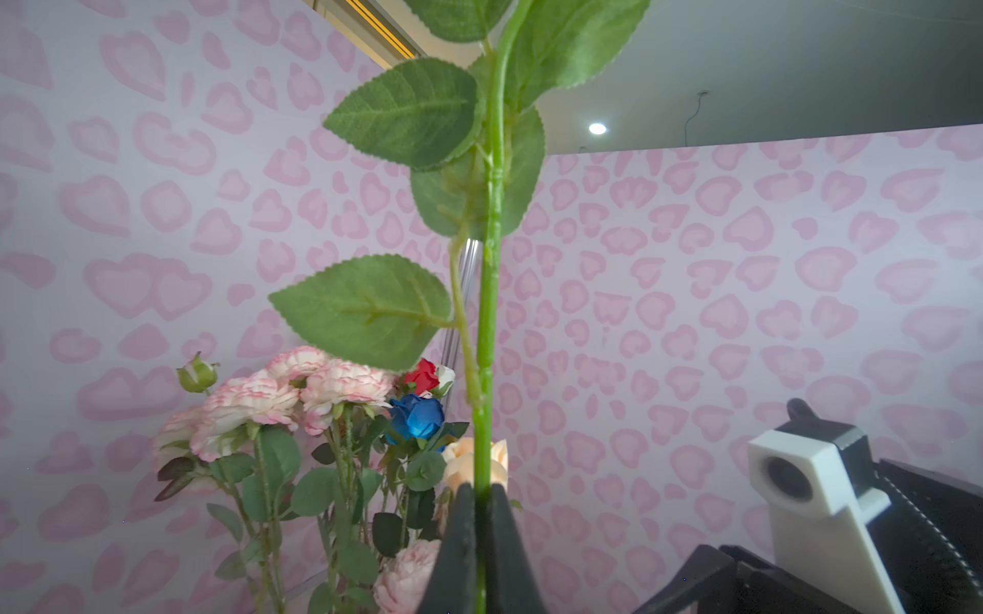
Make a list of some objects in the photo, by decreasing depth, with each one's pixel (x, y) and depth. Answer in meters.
1. green flower bud: [197, 376], 0.339 m
2. blue rose: [413, 416], 0.337 m
3. pink flower: [302, 361], 0.323 m
4. pink flower: [182, 425], 0.306 m
5. pink flower: [339, 380], 0.284 m
6. pink flower: [259, 398], 0.266 m
7. peach rose: [458, 455], 0.235 m
8. pink flower: [400, 588], 0.232 m

